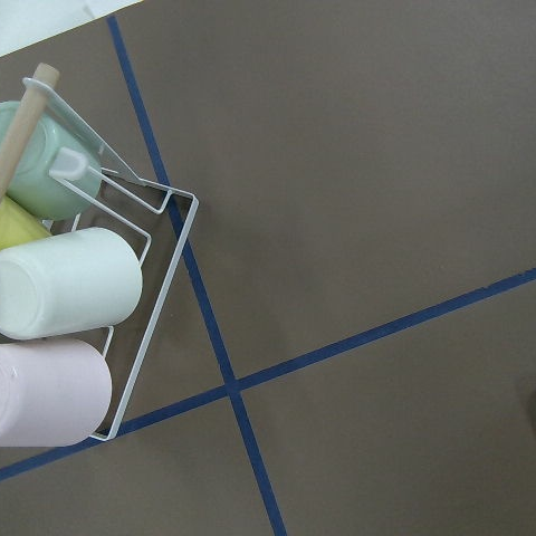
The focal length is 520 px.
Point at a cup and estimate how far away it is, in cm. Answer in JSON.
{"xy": [37, 393], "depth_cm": 31.0}
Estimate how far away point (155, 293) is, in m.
0.470
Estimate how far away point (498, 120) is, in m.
0.475
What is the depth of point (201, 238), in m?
0.477
